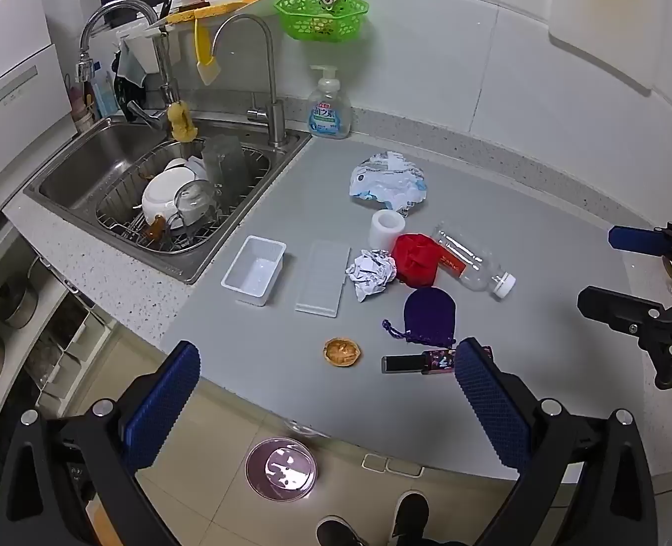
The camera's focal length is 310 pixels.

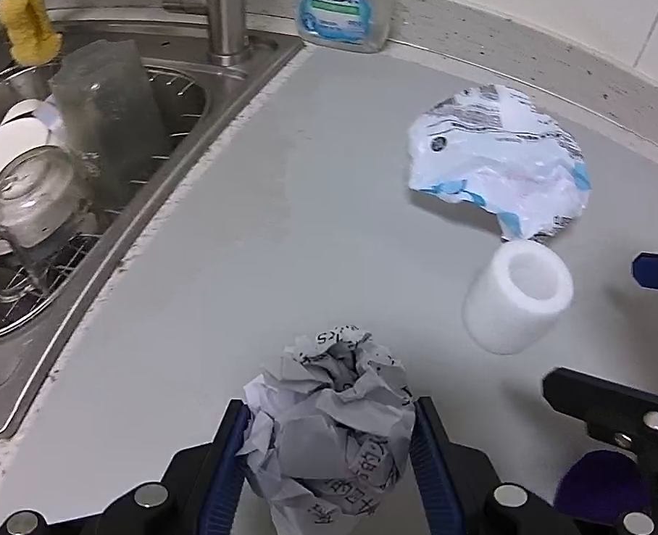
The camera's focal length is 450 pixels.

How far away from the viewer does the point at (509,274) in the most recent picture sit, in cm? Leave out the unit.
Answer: 19.4
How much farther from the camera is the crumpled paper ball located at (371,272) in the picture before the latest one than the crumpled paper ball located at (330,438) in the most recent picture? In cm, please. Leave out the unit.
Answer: 25.0
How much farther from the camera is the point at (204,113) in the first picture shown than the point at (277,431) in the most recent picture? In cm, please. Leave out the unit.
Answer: 56.5
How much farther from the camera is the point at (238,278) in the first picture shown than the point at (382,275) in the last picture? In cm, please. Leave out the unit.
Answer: 12.3
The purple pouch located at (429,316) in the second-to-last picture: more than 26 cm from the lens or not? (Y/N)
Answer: Y.
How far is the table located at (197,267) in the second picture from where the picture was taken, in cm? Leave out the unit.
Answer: 23.7
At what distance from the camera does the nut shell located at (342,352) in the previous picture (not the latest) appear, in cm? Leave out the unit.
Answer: 32.3
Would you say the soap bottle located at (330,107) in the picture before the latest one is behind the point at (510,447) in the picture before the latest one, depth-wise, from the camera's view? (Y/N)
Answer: Y.
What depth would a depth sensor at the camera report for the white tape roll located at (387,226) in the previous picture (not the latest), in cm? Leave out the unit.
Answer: 40.3
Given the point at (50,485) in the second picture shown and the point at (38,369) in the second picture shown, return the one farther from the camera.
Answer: point at (38,369) in the second picture shown
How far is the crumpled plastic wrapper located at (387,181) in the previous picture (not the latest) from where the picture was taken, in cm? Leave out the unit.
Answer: 43.1
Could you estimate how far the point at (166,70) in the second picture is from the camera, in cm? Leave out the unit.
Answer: 36.6
